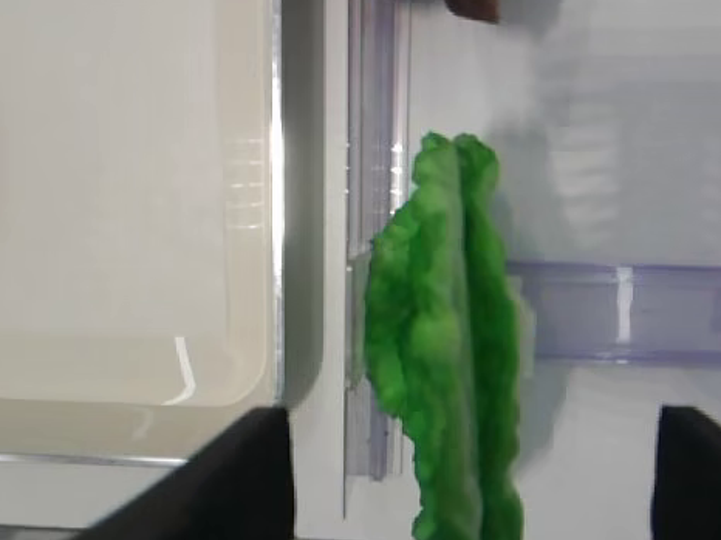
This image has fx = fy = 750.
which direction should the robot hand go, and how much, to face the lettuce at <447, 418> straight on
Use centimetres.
0.4 left, 0.4 up

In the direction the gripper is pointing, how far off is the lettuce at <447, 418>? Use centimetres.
0.5

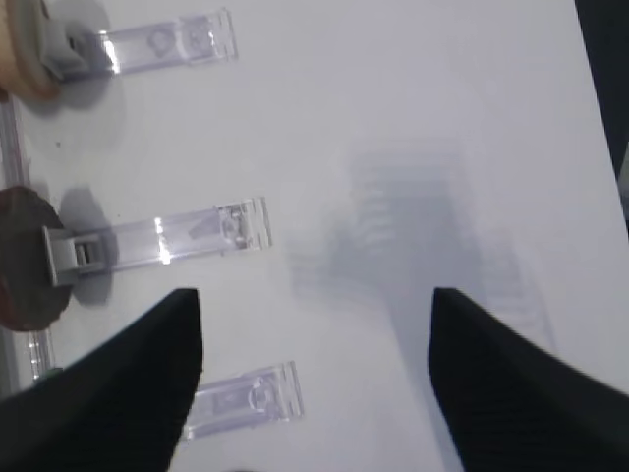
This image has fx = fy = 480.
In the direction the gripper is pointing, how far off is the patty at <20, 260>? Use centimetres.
14.4

